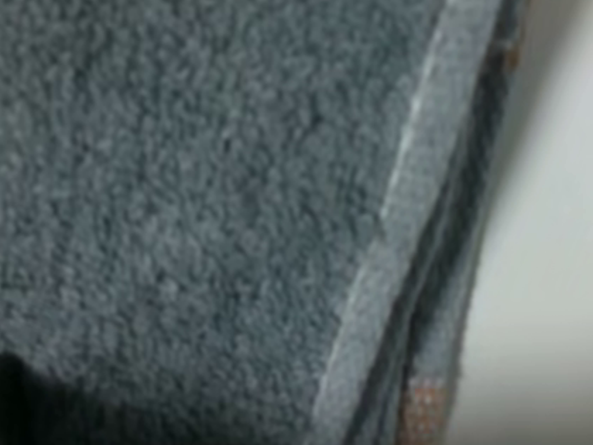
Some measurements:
Find the distance between the towel at pixel (156, 129) and the camera. (Unit: centimeters) Spell it out.
ten centimetres

I need the actual distance from the spot at pixel (514, 54) to the towel at pixel (156, 129), not the on-screen one. (Unit: centimeters) Spell it out.
four centimetres

Is the distance from the camera to the spot at pixel (10, 420) greater than the distance to the spot at pixel (148, 47)? Write 1 for yes and 0 for no.
1

Where along the depth axis is the spot at pixel (33, 93), counting from the camera (centimeters)? Spell it out.
ten centimetres

Determine whether the spot at pixel (318, 349) is located at a distance greater than 4.8 centimetres from the camera. Write 1 for yes and 0 for no.
1

Find the depth of the spot at pixel (514, 54). (Unit: centimeters) Spell it out.
nine centimetres

distance camera the spot at pixel (290, 287)
(Unit: centimeters) Spell it out.
ten centimetres

